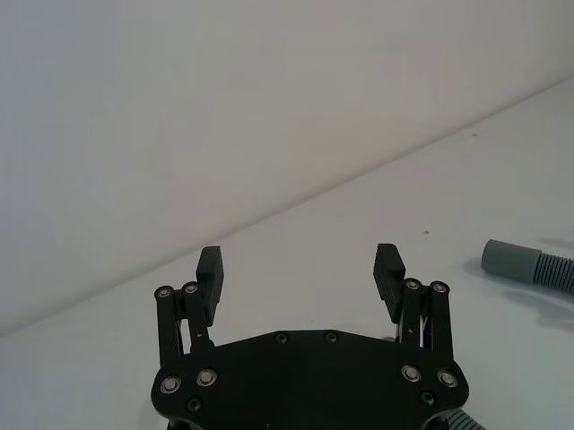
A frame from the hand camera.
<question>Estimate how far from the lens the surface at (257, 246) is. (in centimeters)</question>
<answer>42.8 cm.</answer>
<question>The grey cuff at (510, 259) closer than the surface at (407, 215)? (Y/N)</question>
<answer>Y.</answer>
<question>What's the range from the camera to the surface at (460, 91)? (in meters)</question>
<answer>0.550 m.</answer>
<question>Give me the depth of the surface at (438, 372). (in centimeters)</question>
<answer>11.4 cm.</answer>
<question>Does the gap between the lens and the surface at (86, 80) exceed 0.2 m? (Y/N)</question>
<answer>Y.</answer>
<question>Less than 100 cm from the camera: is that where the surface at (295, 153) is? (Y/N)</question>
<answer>Y.</answer>
